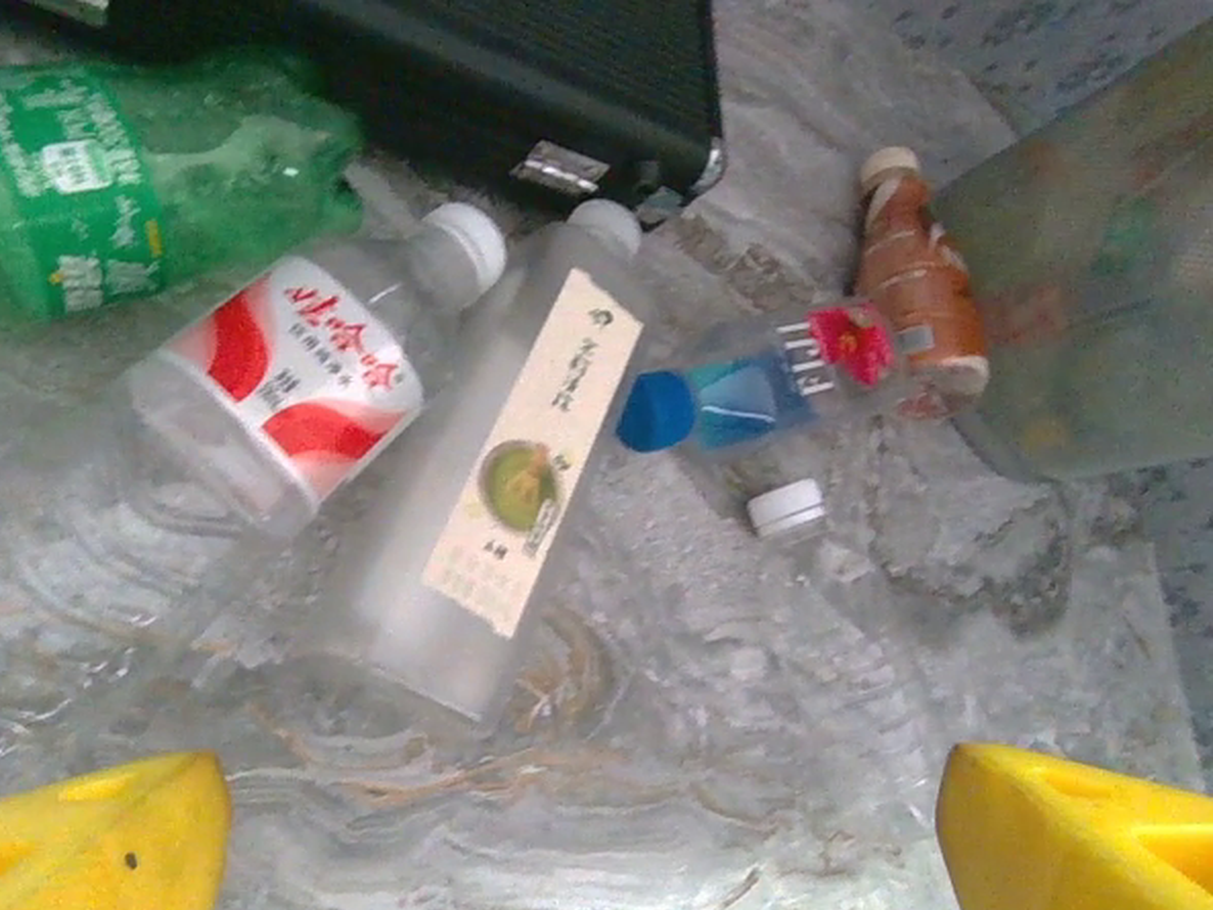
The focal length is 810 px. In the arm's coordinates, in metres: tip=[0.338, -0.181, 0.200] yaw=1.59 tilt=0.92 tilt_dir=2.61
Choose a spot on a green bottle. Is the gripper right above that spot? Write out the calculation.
Green bottle: pixel (74, 189)
Where the gripper would land: (237, 760)
Offset right in the image ≈ -0.066 m
Offset up in the image ≈ 0.131 m
Image right, in the arm's axes = (cos(yaw), sin(yaw)) = (cos(1.59), sin(1.59)) = (-0.019, 1.000)
Image up, in the arm's axes = (-sin(yaw), cos(yaw)) = (-1.000, -0.019)
Move = offset right · image right + offset up · image up = -0.066 · (-0.019, 1.000) + 0.131 · (-1.000, -0.019) = (-0.130, -0.068) m
New position = tip + move = (0.338, -0.181) + (-0.130, -0.068) = (0.208, -0.249) m
Length of the move = √((-0.130)² + (-0.068)²) = 0.147 m
Lined up (within 0.02 m)? 0.147 ≥ 0.02, so no
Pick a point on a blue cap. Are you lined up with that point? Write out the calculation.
Blue cap: pixel (655, 420)
Where the gripper would land: (237, 760)
Offset right in the image ≈ 0.126 m
Offset up in the image ≈ 0.122 m
Image right, in the arm's axes = (cos(yaw), sin(yaw)) = (cos(1.59), sin(1.59)) = (-0.019, 1.000)
Image up, in the arm's axes = (-sin(yaw), cos(yaw)) = (-1.000, -0.019)
Move = offset right · image right + offset up · image up = 0.126 · (-0.019, 1.000) + 0.122 · (-1.000, -0.019) = (-0.124, 0.124) m
New position = tip + move = (0.338, -0.181) + (-0.124, 0.124) = (0.214, -0.057) m
Length of the move = √((-0.124)² + 0.124²) = 0.175 m
Lined up (within 0.02 m)? 0.175 ≥ 0.02, so no
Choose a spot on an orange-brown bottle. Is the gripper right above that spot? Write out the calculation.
Orange-brown bottle: pixel (911, 264)
Where the gripper would land: (237, 760)
Offset right in the image ≈ 0.294 m
Offset up in the image ≈ 0.242 m
Image right, in the arm's axes = (cos(yaw), sin(yaw)) = (cos(1.59), sin(1.59)) = (-0.019, 1.000)
Image up, in the arm's axes = (-sin(yaw), cos(yaw)) = (-1.000, -0.019)
Move = offset right · image right + offset up · image up = 0.294 · (-0.019, 1.000) + 0.242 · (-1.000, -0.019) = (-0.248, 0.289) m
New position = tip + move = (0.338, -0.181) + (-0.248, 0.289) = (0.090, 0.108) m
Length of the move = √((-0.248)² + 0.289²) = 0.381 m
Lined up (within 0.02 m)? 0.381 ≥ 0.02, so no
